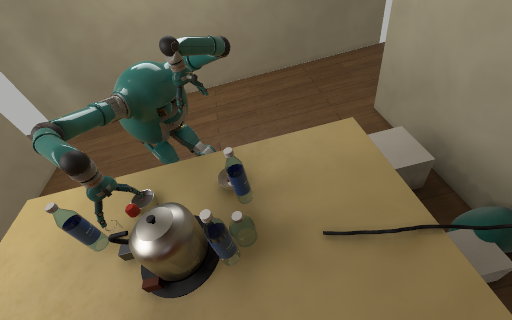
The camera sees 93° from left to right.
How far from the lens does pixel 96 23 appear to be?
103.73 inches

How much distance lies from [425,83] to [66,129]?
2017 millimetres

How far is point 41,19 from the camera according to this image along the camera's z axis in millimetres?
2536

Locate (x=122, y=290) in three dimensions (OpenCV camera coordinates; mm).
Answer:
(-452, 442, 823)

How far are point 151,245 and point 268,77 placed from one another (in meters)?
2.882

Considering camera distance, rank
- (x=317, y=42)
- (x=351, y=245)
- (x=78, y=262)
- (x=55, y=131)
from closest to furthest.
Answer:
1. (x=351, y=245)
2. (x=55, y=131)
3. (x=78, y=262)
4. (x=317, y=42)

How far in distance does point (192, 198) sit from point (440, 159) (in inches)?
65.48

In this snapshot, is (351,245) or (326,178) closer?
(351,245)

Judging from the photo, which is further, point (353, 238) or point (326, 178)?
point (326, 178)

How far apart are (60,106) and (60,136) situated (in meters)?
3.031

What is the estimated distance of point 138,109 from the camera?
119.2 cm

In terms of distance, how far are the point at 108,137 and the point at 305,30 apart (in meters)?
2.743

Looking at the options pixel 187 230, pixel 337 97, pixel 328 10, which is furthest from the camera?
pixel 328 10

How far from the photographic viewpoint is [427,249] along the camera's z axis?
2.397 ft

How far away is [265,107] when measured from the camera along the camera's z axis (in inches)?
107.47

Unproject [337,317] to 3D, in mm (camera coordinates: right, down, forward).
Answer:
(220, 425, 656)

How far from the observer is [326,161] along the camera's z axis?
3.442 feet

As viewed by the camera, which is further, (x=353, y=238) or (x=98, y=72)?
(x=98, y=72)

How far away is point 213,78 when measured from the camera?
3256 millimetres

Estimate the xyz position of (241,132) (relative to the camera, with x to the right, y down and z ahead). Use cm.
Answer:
(-14.9, -28.2, 249.4)

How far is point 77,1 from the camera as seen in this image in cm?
248.3

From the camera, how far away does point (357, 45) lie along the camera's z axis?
128.38 inches

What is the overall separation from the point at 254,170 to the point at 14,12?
319.4 centimetres
